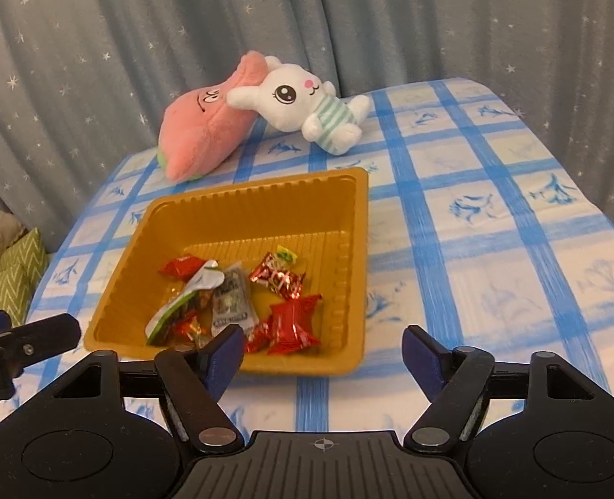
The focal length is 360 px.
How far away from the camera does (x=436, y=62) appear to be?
65.5 cm

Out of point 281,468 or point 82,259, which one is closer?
point 281,468

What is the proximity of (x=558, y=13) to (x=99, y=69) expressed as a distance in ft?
3.27

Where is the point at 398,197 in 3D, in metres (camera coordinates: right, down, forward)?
(0.107, -0.061, 0.414)

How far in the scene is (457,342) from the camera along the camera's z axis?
0.28 meters

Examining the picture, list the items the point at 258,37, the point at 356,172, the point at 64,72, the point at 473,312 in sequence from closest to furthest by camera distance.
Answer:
1. the point at 473,312
2. the point at 356,172
3. the point at 258,37
4. the point at 64,72

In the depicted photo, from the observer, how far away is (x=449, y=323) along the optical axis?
0.29m

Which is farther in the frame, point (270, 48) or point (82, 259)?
point (270, 48)

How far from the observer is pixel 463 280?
1.032ft

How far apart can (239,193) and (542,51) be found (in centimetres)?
69.2

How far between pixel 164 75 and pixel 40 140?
0.41 metres

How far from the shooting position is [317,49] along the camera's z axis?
625mm

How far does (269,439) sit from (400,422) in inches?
8.84

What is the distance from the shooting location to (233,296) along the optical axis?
1.126 feet

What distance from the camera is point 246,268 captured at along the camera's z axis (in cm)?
39.2

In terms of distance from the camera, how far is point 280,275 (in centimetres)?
35.1

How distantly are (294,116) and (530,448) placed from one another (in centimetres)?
46.4

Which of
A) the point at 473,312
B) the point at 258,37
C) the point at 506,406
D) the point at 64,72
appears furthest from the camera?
the point at 64,72

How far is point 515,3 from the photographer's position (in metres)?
0.52

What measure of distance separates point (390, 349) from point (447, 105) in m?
0.44

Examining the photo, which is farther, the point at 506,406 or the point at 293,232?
the point at 293,232

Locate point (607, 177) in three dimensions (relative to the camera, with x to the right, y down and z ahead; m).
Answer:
(0.903, -0.216, 0.804)

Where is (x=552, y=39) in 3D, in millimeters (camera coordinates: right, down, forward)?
(506, -439, 534)
